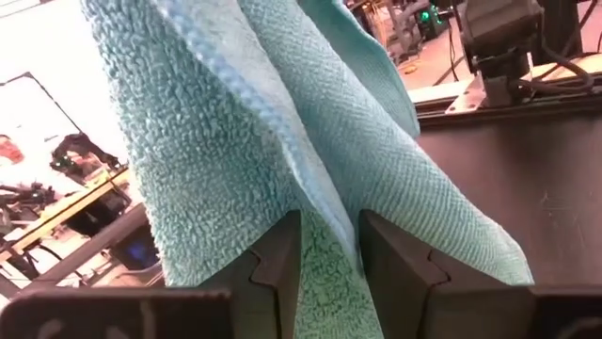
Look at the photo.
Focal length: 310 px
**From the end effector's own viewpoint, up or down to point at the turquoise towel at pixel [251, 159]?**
up

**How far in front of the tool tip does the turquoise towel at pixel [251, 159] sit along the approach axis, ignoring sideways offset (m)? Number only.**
0.006

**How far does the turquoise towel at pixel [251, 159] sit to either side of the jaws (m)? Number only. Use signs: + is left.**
+0.028

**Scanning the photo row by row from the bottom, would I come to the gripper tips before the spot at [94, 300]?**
no

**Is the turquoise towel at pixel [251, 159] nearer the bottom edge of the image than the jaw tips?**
no

